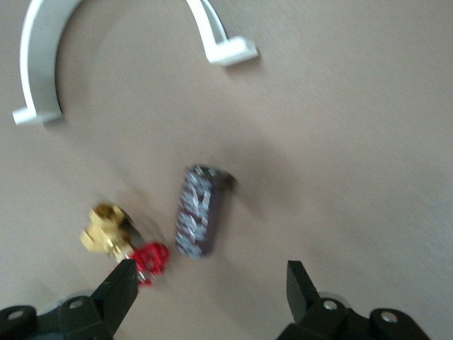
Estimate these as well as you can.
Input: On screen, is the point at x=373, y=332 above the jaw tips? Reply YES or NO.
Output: NO.
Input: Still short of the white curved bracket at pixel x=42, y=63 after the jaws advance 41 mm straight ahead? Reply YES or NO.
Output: YES
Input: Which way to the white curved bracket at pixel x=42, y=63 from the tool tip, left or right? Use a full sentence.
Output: Horizontally, the white curved bracket at pixel x=42, y=63 is offset from the gripper to the left.
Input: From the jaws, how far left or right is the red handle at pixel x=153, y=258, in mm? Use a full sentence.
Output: Taken left-right from the claw, the red handle at pixel x=153, y=258 is located 46 mm left.
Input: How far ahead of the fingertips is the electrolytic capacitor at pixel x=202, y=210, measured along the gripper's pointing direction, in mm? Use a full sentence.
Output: The gripper's remaining advance to be level with the electrolytic capacitor at pixel x=202, y=210 is 24 mm.
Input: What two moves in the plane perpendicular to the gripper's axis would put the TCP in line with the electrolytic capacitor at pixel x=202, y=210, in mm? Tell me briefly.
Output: You'd move 8 mm left and 35 mm up.
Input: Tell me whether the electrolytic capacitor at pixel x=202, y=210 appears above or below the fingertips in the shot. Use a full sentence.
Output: In the shot, the electrolytic capacitor at pixel x=202, y=210 is above the fingertips.
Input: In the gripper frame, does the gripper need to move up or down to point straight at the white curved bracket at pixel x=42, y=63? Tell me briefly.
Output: It's up in the gripper's frame.
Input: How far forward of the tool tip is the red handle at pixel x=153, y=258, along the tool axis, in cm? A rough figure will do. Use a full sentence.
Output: The along-axis distance from the fingertips to the red handle at pixel x=153, y=258 works out to 4 cm.
